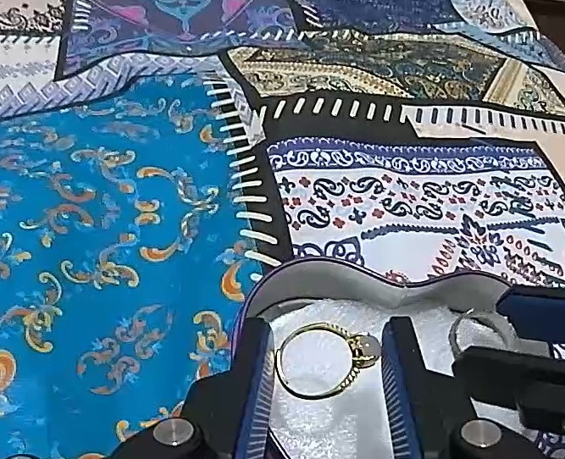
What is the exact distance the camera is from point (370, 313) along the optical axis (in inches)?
6.67

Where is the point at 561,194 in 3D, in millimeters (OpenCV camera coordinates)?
(154, -18, 260)

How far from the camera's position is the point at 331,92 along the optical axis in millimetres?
268

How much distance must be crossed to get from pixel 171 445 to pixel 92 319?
4.46 inches

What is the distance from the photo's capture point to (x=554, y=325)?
0.447 feet

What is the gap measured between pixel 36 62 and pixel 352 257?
0.299 m

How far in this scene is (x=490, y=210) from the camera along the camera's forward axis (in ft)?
0.790

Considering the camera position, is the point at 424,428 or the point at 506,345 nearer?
the point at 424,428

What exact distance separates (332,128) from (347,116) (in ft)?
0.049

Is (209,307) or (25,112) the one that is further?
(25,112)

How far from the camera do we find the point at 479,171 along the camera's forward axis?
257 millimetres

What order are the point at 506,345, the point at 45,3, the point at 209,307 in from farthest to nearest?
the point at 45,3
the point at 209,307
the point at 506,345

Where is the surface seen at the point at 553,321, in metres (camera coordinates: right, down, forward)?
(0.078, 0.028, 0.136)

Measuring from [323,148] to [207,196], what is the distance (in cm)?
5.6

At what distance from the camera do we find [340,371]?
0.154 metres

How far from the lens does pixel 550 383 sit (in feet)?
0.368

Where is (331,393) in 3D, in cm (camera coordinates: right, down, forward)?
(1.4, 4.9, 14.9)

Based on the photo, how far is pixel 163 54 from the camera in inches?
13.91

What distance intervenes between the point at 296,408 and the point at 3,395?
3.69 inches

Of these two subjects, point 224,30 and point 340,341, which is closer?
point 340,341

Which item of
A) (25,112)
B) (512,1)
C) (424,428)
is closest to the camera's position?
(424,428)

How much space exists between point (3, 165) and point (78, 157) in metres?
0.040

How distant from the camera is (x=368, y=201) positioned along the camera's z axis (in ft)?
0.736
